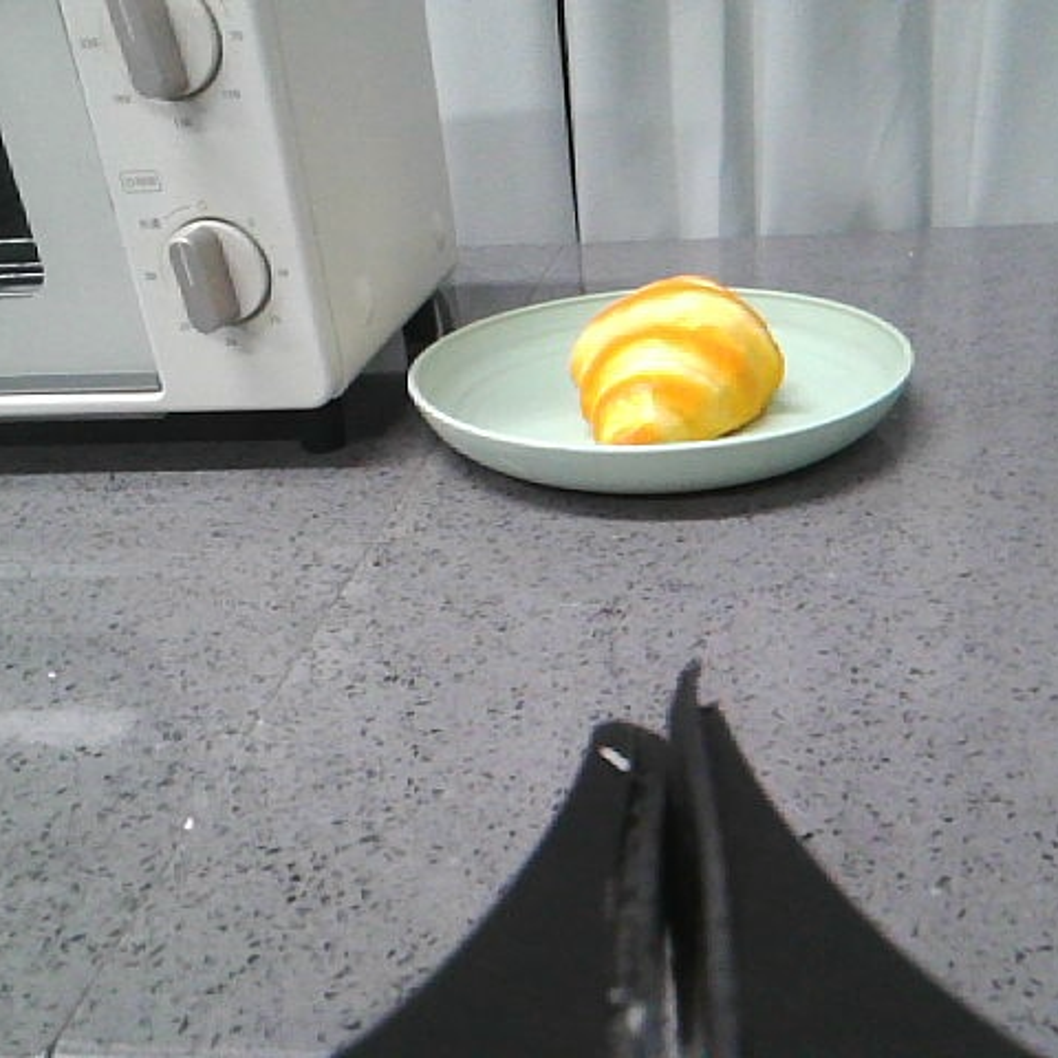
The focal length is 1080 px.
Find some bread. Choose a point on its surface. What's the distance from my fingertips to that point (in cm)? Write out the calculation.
Where the fingertips would meet: at (669, 801), depth ≈ 11.7 cm
Bread: at (679, 362), depth ≈ 39.3 cm
Ahead = object depth - fingertip depth = 39.3 - 11.7 = 27.6 cm
Right of the fingertips ≈ 1.1 cm
Down from the fingertips ≈ -8.3 cm
Total distance = √(ahead² + right² + down²) = √(27.6² + 1.1² + (-8.3)²) = 28.8 cm
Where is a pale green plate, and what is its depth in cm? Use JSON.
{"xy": [494, 386], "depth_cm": 45.9}
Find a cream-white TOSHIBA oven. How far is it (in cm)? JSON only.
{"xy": [199, 214], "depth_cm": 36.7}
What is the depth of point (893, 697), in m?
0.27
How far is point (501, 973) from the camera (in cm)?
7.0
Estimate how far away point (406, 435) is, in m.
0.44
